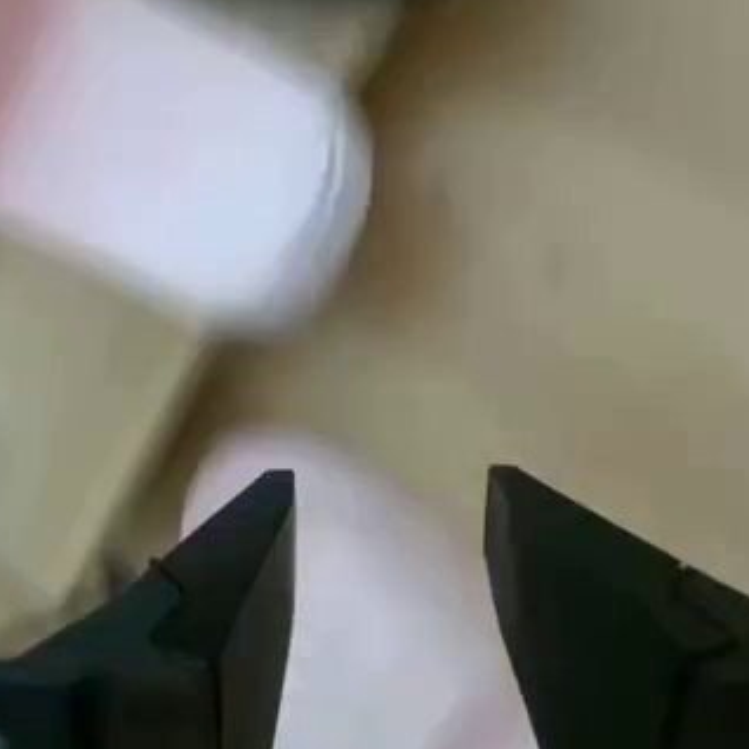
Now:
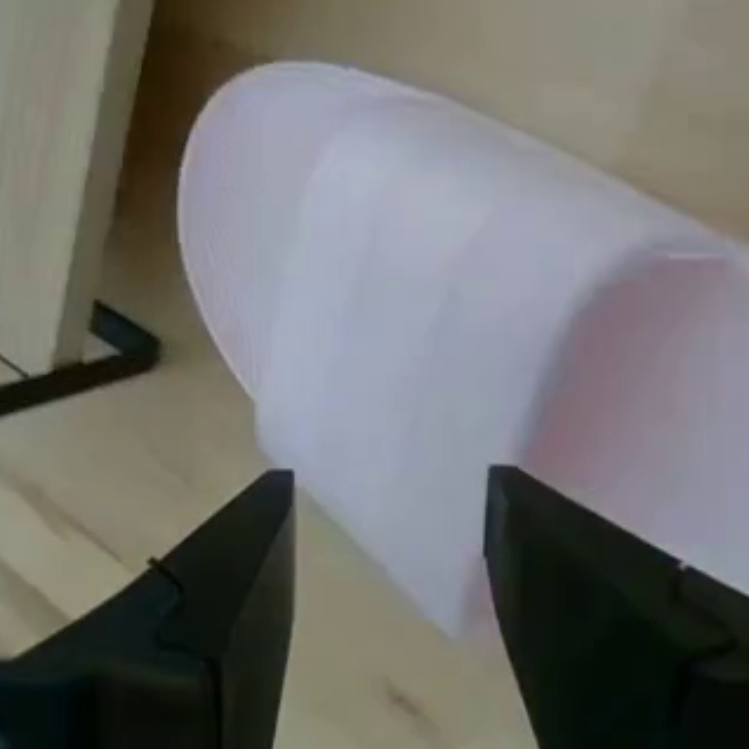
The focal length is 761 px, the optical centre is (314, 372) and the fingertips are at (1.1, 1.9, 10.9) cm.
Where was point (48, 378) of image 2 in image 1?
[57, 609]
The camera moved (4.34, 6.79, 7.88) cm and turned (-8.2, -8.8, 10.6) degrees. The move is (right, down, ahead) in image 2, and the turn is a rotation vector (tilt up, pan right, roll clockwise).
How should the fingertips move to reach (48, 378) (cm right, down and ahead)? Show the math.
In image 1: (57, 609)
Lens distortion: small
With the camera's turn undone = (57, 609) rotated by (8.2, 8.8, -10.6) degrees = (222, 518)
Disparity in x = 222 - 48 = 174 px
Pixels from centre = 222 - 314 = -92 px
Depth = (focal length * move right - pixels from centre * move ahead) / disparity = (761 * 4.34 - (-92) * 7.88) / 174 = (3302.74 - (-724.96)) / 174 = 4027.7 / 174 = 23.1 cm
Right of the camera = (x - centre x) * depth / focal length = (48 - 314) * 23.1 / 761 = -8.1 cm
Down from the camera = (y - centre y) * depth / focal length = (378 - 372) * 23.1 / 761 = 0.2 cm
Offset = (right, down, depth) - fingertips = (-8.1, 0.2, 23.1) - (1.1, 1.9, 10.9) = (-9.2, -1.7, 12.2) cm
Between the fingers? no
